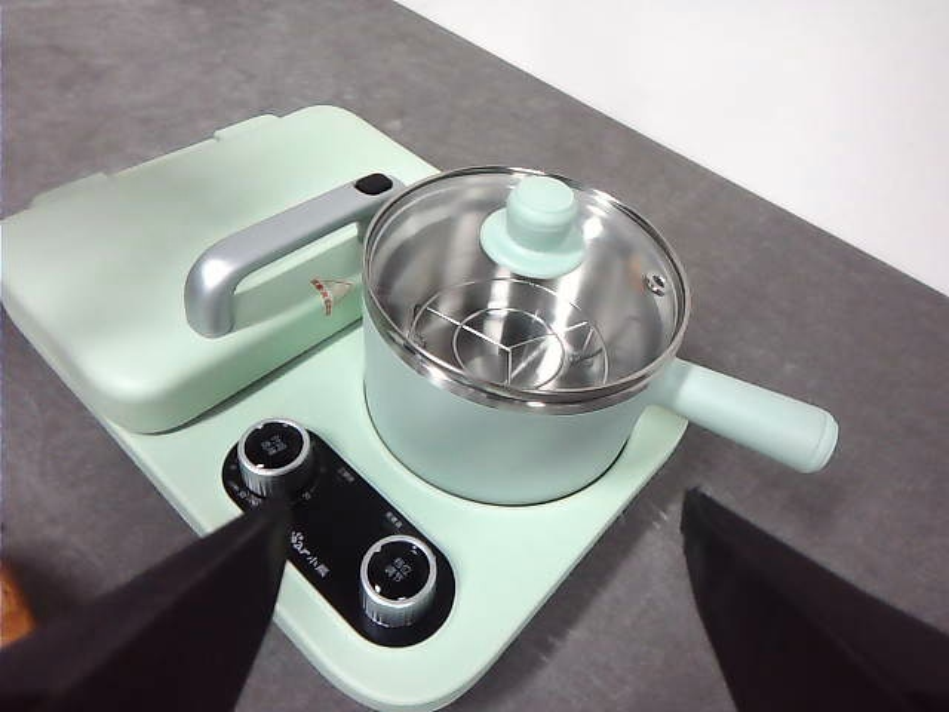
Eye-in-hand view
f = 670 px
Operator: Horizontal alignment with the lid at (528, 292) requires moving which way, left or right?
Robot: I'd say right.
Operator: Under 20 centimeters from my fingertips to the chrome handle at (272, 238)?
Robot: nope
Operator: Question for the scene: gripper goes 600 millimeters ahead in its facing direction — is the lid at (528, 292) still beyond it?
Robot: nope
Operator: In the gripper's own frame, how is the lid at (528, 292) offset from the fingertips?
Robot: The gripper should go 2.3 centimeters to the right, 2.9 centimeters down and 24.8 centimeters forward.
